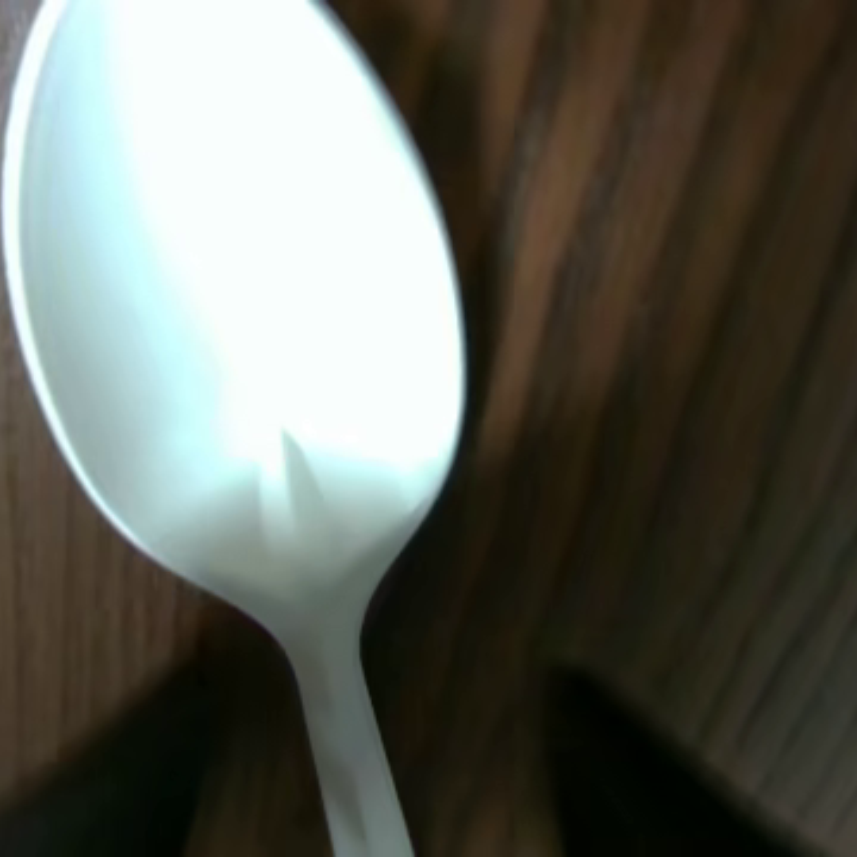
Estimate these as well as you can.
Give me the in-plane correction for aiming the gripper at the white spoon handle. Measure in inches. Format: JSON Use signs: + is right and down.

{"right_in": -0.1, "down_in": 0.5}

